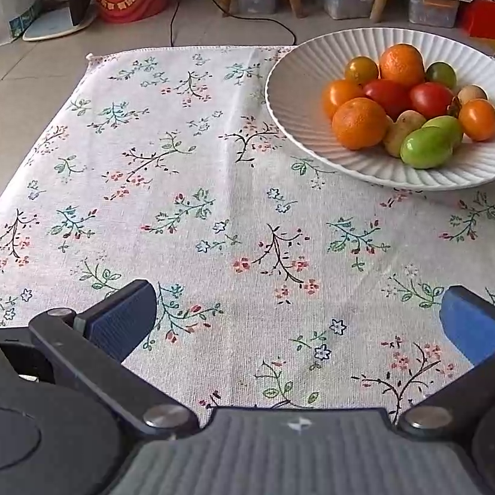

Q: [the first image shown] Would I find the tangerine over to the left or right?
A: right
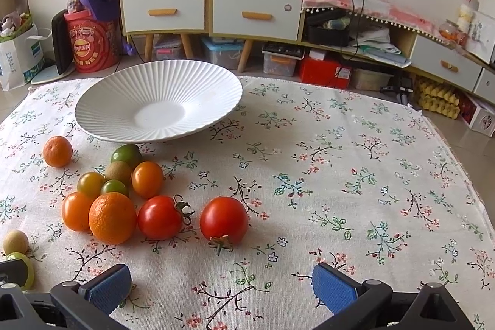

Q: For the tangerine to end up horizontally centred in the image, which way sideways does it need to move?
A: right
